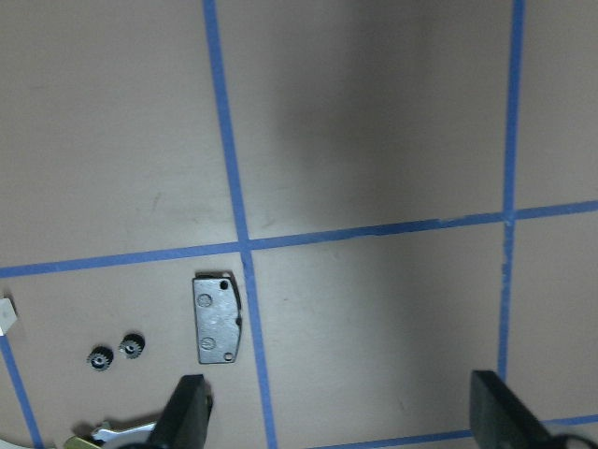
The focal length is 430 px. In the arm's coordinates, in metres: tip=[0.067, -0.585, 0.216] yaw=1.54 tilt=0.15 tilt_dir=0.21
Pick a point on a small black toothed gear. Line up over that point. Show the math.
Small black toothed gear: at (100, 357)
Where the gripper would land: (307, 223)
Error right in the image: about -0.199 m
Error up in the image: about -0.124 m
Image right, in the arm's axes = (cos(yaw), sin(yaw)) = (cos(1.54), sin(1.54)) = (0.031, 1.000)
Image up, in the arm's axes = (-sin(yaw), cos(yaw)) = (-1.000, 0.031)
Move = error right * image right + error up * image up = -0.199 * (0.031, 1.000) + (-0.124) * (-1.000, 0.031) = (0.118, -0.203) m
Goal = tip + move = (0.067, -0.585) + (0.118, -0.203) = (0.185, -0.788) m
Length of the move = sqrt(0.118^2 + (-0.203)^2) = 0.235 m
Lined up already (within 0.02 m)? 0.235 >= 0.02, so no
